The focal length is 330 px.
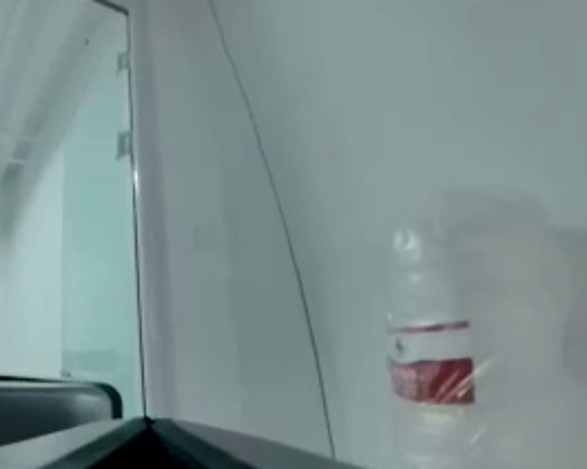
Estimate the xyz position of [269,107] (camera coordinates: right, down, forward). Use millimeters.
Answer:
(-56, -371, 976)

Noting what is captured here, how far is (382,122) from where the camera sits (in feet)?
2.581

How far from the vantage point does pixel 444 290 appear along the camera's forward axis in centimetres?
44.1

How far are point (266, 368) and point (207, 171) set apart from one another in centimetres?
60.1

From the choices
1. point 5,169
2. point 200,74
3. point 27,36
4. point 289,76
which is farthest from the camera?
point 5,169

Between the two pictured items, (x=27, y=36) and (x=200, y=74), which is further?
(x=27, y=36)

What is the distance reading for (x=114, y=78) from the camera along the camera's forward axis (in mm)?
977

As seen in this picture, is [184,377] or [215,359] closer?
[184,377]

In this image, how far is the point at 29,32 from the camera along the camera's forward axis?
1812 mm

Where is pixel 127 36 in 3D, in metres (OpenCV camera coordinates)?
(-0.520, -0.714, 0.977)

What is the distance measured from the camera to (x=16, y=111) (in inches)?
93.88

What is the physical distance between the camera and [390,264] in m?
0.522

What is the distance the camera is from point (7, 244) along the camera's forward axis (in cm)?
274.2

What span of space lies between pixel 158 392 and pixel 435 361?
0.583 metres

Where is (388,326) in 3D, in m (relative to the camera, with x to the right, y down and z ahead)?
(0.149, 0.136, 0.532)

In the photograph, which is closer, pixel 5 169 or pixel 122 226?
pixel 122 226

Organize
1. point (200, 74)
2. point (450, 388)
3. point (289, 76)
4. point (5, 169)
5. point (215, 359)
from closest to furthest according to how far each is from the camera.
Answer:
point (450, 388)
point (215, 359)
point (289, 76)
point (200, 74)
point (5, 169)

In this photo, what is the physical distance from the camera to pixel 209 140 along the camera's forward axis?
3.463 ft

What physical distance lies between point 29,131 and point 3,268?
63.20 inches

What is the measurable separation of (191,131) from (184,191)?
224mm

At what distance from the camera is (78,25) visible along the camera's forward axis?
1.979m

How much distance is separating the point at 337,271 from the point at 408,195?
0.218 m

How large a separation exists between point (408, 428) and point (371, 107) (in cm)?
65.5
